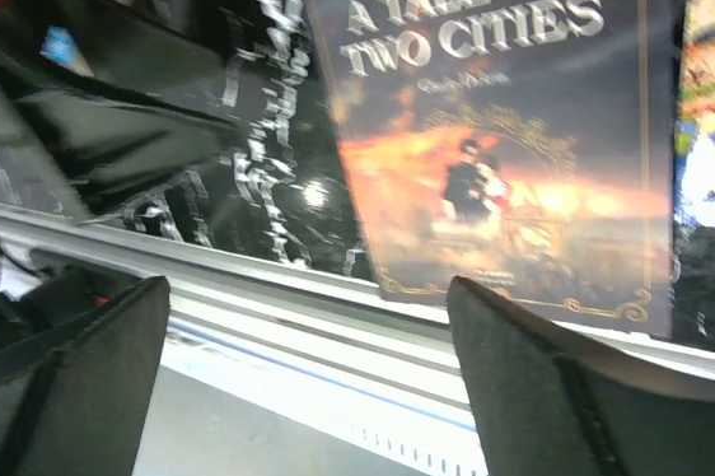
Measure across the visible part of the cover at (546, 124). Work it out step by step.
Physical size ≈ 14.2 cm
Edge pixels: (337, 124), (671, 124)
Apparent size = 671 − 337 = 334 px
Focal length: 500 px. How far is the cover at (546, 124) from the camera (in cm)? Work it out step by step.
Depth = focal length × physical size / apparent size = 500 × 14.2 / 334 = 21.3 cm
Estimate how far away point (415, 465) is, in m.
0.39
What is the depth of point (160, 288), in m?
0.14
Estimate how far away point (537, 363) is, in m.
0.09
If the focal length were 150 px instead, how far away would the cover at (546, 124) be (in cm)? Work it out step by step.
Depth = focal length × physical size / apparent size = 150 × 14.2 / 334 = 6.4 cm
